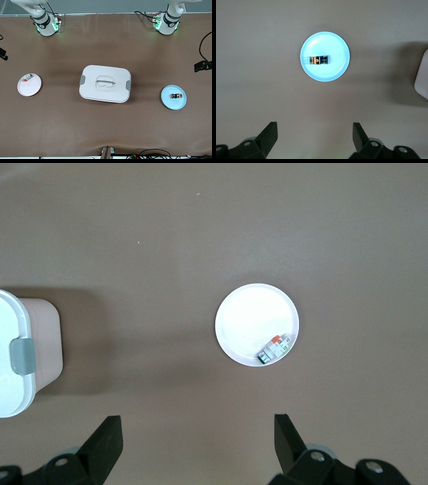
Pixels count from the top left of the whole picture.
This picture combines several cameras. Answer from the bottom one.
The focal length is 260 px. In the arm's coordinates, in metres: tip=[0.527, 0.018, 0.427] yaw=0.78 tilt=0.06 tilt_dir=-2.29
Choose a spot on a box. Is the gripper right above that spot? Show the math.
Box: pixel (20, 353)
Going straight down, the gripper lands at: (220, 329)
Error right in the picture ≈ -0.348 m
Error up in the picture ≈ -0.020 m
Picture right, in the arm's axes = (cos(yaw), sin(yaw)) = (cos(0.78), sin(0.78)) = (0.711, 0.703)
Picture up, in the arm's axes = (-sin(yaw), cos(yaw)) = (-0.703, 0.711)
Move = error right * picture right + error up * picture up = -0.348 * (0.711, 0.703) + (-0.020) * (-0.703, 0.711) = (-0.233, -0.259) m
Goal = tip + move = (0.527, 0.018) + (-0.233, -0.259) = (0.294, -0.241) m
Distance to move = sqrt((-0.233)^2 + (-0.259)^2) = 0.348 m
Lined up (within 0.02 m)? 0.348 >= 0.02, so no
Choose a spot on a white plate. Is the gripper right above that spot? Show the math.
White plate: pixel (244, 314)
Going straight down, the gripper lands at: (220, 329)
Error right in the picture ≈ 0.054 m
Error up in the picture ≈ 0.032 m
Picture right, in the arm's axes = (cos(yaw), sin(yaw)) = (cos(0.78), sin(0.78)) = (0.711, 0.703)
Picture up, in the arm's axes = (-sin(yaw), cos(yaw)) = (-0.703, 0.711)
Move = error right * picture right + error up * picture up = 0.054 * (0.711, 0.703) + 0.032 * (-0.703, 0.711) = (0.016, 0.061) m
Goal = tip + move = (0.527, 0.018) + (0.016, 0.061) = (0.543, 0.079) m
Distance to move = sqrt(0.016^2 + 0.061^2) = 0.063 m
Lined up (within 0.02 m)? 0.063 >= 0.02, so no
